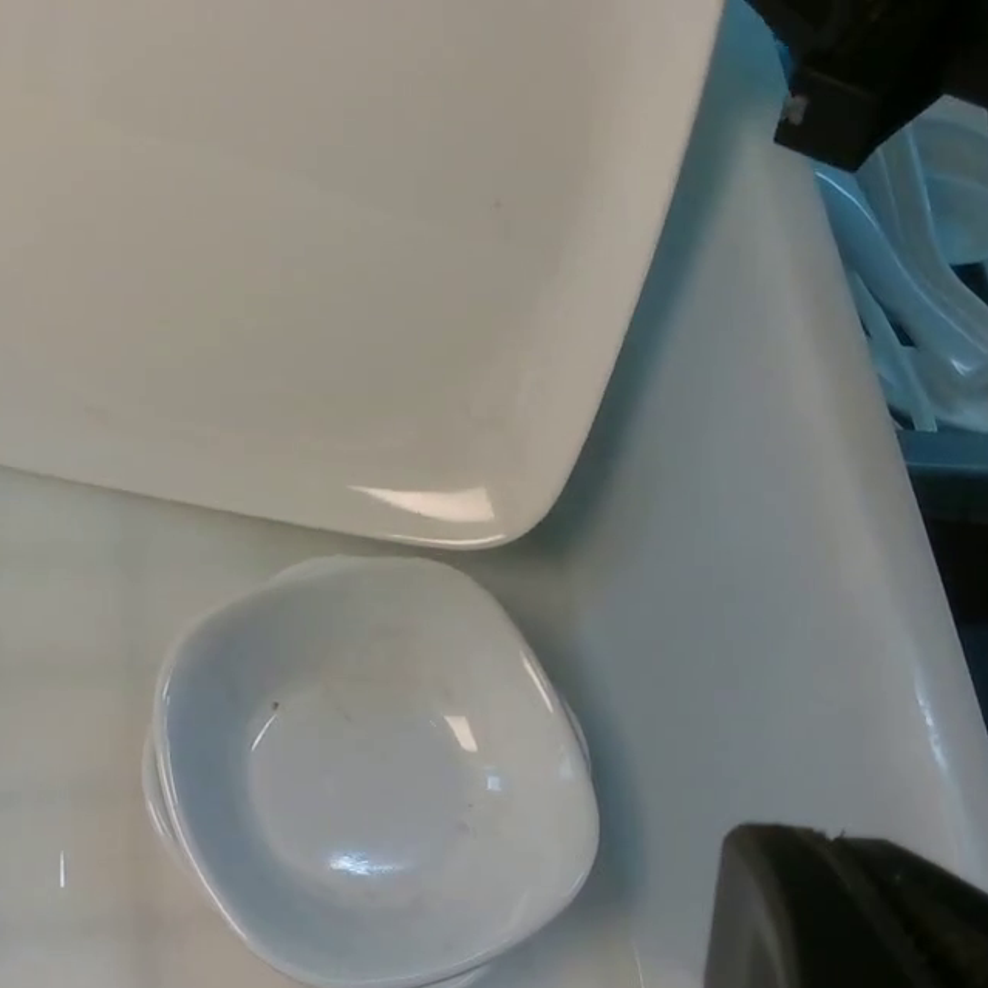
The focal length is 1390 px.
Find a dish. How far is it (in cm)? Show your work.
Position in the image: (373, 770)
Endpoints: (247, 595), (493, 957)
Span in pixels = √((493 − 247)² + (957 − 595)²) = 438 px
True span ≈ 13.3 cm
Depth = focal length × true span ÷ span in pixels = 1390 × 13.3 ÷ 438 = 42.2 cm
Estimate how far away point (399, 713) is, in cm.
44.9
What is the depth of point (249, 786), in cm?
43.6
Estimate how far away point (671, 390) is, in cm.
43.6
